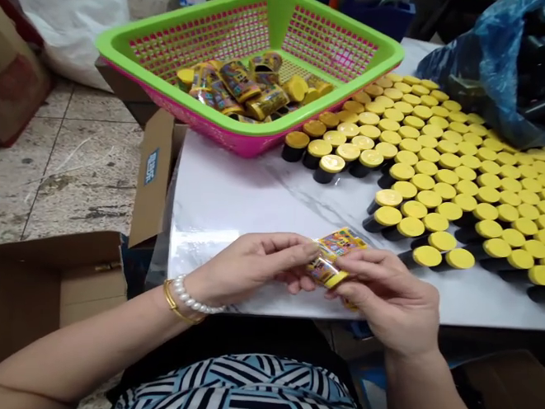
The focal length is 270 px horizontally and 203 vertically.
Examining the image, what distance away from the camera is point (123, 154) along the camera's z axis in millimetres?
1222

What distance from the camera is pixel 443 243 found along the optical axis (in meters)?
0.311

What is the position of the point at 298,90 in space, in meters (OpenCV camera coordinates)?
(0.036, -0.202, 0.403)

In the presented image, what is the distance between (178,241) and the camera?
309 mm

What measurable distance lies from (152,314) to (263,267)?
0.111 m

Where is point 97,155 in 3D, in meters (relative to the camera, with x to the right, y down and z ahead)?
(-0.747, -0.269, 1.212)

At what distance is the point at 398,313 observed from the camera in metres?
0.206

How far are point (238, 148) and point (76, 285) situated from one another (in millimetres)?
947

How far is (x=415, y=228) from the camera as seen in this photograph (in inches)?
12.33

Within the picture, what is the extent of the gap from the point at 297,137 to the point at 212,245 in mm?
212

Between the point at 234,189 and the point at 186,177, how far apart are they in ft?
0.218

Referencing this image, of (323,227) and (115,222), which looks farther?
(115,222)

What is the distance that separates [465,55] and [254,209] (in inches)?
18.10

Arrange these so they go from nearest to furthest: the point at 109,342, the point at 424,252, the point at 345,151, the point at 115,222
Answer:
the point at 109,342 < the point at 424,252 < the point at 345,151 < the point at 115,222

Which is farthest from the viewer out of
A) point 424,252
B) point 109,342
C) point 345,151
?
point 345,151

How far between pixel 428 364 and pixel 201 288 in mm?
221

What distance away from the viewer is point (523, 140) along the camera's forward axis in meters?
0.413

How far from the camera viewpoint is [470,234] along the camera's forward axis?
0.367 meters

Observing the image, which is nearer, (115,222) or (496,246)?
(496,246)

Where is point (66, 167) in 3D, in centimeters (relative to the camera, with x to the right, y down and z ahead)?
(-86.0, -19.7, 117.5)

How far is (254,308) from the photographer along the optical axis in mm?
274

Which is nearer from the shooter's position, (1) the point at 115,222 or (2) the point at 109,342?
(2) the point at 109,342

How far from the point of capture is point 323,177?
0.384 metres
